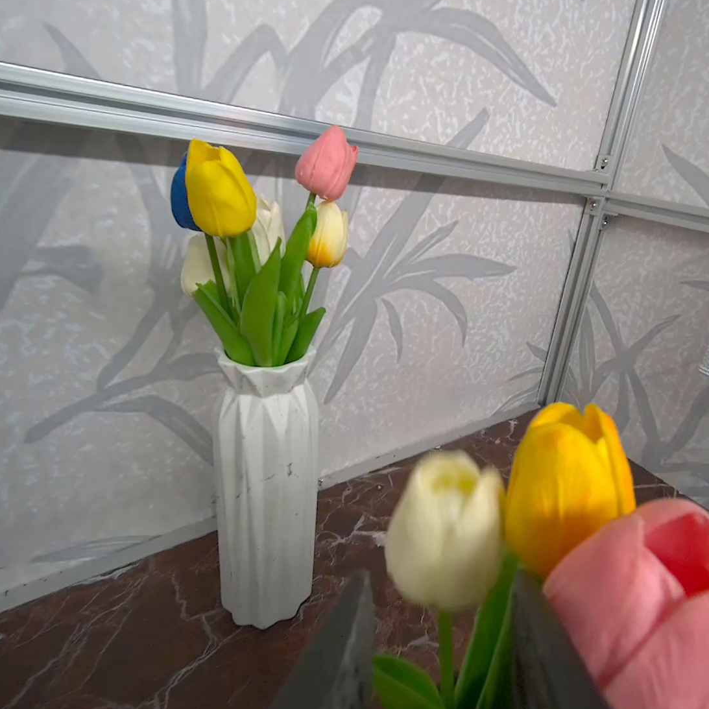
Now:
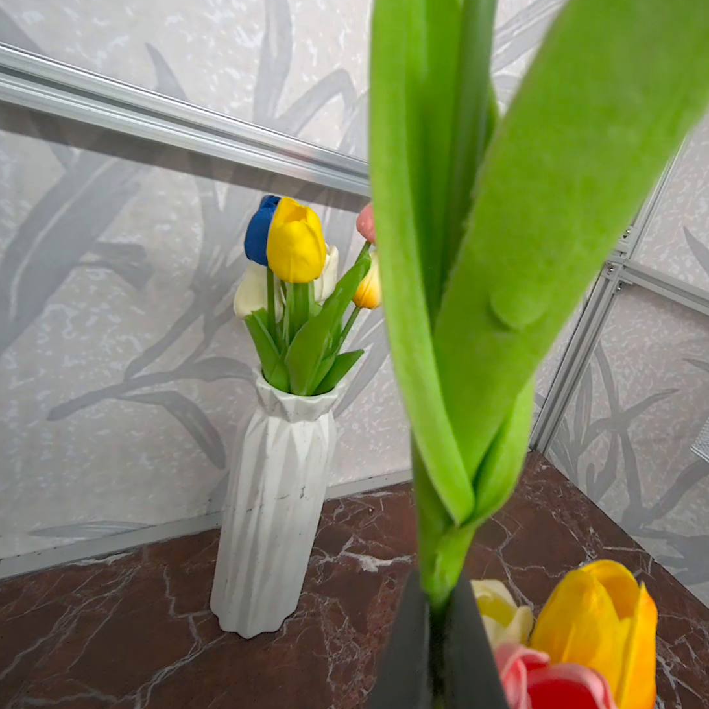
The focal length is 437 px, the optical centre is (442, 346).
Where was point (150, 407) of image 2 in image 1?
[131, 415]
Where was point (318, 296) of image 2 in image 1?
[264, 256]
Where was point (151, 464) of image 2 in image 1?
[144, 473]
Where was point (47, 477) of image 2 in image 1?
[38, 502]
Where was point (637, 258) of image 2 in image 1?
[619, 187]
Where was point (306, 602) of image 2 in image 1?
[321, 585]
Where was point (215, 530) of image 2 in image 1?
[216, 527]
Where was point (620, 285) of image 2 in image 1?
[605, 219]
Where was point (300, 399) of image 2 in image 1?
[266, 370]
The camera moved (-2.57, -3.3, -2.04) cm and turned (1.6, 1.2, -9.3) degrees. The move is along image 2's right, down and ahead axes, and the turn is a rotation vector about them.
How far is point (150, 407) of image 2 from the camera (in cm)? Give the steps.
Same point in image 1: (131, 415)
Lens distortion: small
Without the rotation = (131, 415) rotated by (-1.6, -1.2, 9.3) degrees = (108, 376)
Parallax in x = 108 - 150 = -42 px
Pixels from centre = 108 - 442 = -334 px
Depth = (focal length * move right - pixels from centre * move ahead) / parallax = (437 * (-2.57) - (-334) * (-2.04)) / (-42) = (-1123.09 - 681.36) / (-42) = -1804.45 / (-42) = 43.0 cm
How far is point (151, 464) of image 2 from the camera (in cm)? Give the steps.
Same point in image 1: (144, 473)
Lens distortion: small, but non-square pixels can throw off triangulation
Depth ~ 46.2 cm
